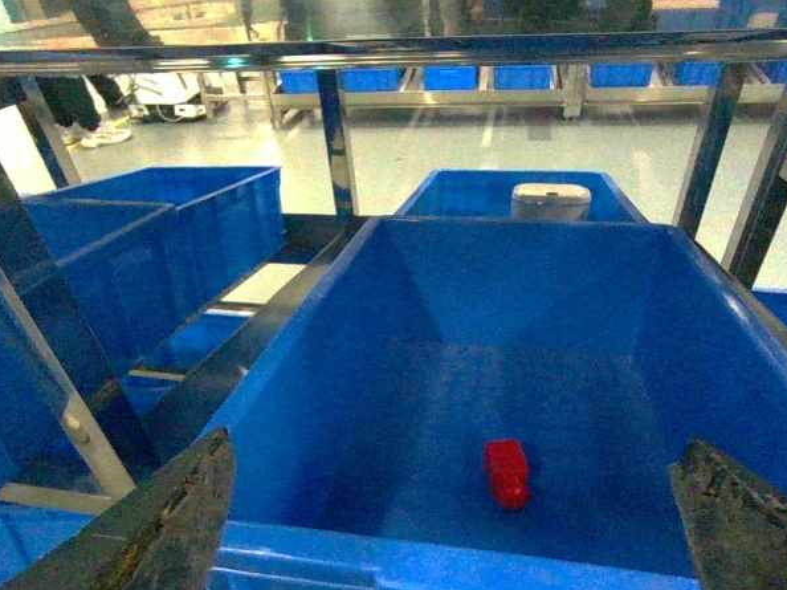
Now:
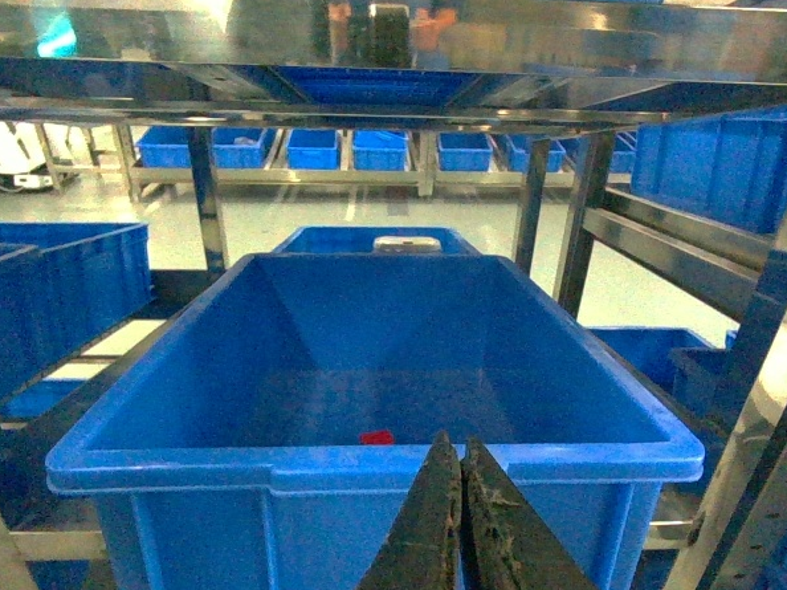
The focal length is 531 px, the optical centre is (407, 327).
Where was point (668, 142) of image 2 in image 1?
out of view
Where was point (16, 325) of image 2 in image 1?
[158, 283]
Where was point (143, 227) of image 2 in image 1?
[276, 171]
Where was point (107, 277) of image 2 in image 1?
[242, 226]
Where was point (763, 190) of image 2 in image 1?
out of view
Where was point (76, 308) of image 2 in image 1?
[213, 260]
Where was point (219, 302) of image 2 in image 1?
[339, 287]
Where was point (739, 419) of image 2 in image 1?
out of view
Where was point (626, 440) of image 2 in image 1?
out of view
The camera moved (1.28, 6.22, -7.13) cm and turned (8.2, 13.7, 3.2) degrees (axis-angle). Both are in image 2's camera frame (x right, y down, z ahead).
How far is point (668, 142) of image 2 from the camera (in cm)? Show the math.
In image 1: out of view, so can't triangulate
Estimated depth ≈ 102.9 cm
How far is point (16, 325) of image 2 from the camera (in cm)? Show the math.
In image 1: (158, 283)
Lens distortion: small
Without the rotation = (158, 283) rotated by (-8.2, -13.7, -3.2) degrees = (-21, 379)
Disparity in y = 379 − 325 = 54 px
Pixels from centre = 379 − 327 = 52 px
Depth = (focal length × move down − pixels from centre × move ahead) / disparity = (531 × 6.22 − 52 × (-7.13)) / 54 = (3302.82 − (-370.76)) / 54 = 3673.58 / 54 = 68.0 cm
